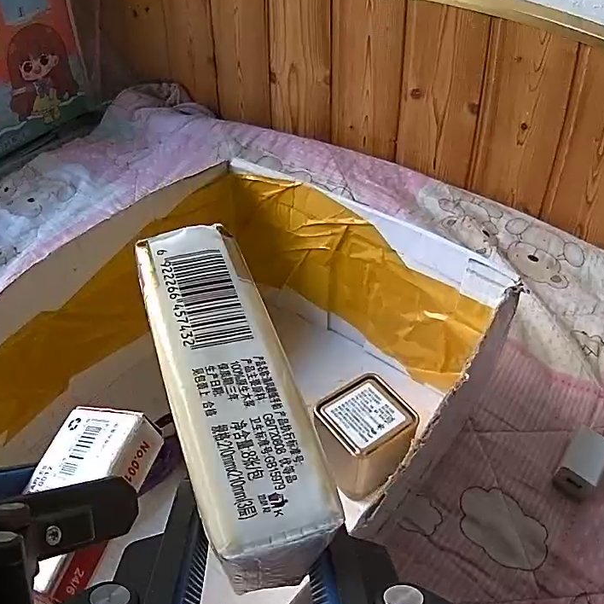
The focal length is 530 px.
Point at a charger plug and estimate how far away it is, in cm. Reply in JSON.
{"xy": [583, 457], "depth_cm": 29.4}
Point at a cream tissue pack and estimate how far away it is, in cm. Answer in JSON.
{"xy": [228, 397], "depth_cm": 9.7}
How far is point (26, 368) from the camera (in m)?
0.31
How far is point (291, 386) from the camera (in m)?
0.10
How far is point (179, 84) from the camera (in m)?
0.70
